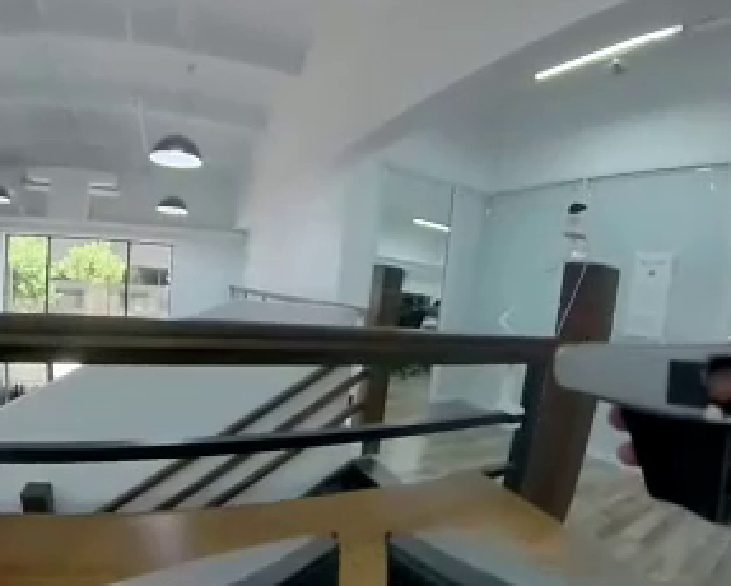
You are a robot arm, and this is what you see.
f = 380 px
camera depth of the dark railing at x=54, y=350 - 51 centimeters
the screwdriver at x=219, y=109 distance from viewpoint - screwdriver not visible
